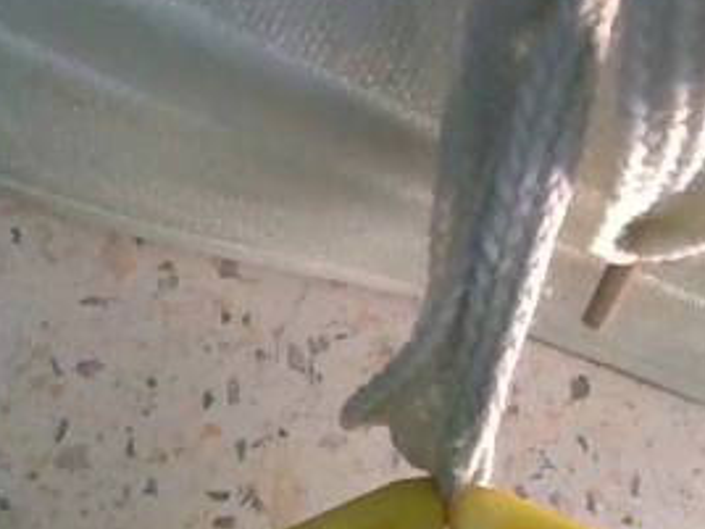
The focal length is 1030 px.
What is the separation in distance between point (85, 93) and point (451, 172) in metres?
0.037

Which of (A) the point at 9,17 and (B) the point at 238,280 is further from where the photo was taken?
(B) the point at 238,280

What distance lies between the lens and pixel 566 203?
8.2cm

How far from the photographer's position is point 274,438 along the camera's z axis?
128mm

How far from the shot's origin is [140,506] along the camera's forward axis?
120mm

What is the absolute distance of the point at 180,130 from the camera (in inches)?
3.96

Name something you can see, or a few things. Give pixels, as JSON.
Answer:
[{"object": "white lace", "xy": [511, 280]}]

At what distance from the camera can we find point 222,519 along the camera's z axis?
4.87 inches

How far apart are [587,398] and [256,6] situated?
84 mm

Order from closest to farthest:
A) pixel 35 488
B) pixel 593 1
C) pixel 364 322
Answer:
pixel 593 1 < pixel 35 488 < pixel 364 322

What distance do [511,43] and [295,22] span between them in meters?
0.022

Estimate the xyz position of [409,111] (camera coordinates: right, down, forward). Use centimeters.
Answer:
(0.5, -1.4, 9.6)

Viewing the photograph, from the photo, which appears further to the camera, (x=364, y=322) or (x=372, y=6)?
(x=364, y=322)

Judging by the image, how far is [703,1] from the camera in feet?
0.231

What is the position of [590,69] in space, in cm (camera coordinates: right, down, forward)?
(1.8, -1.5, 7.6)

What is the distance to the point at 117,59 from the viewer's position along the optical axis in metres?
0.093

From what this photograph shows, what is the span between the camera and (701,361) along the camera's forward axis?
13.9cm
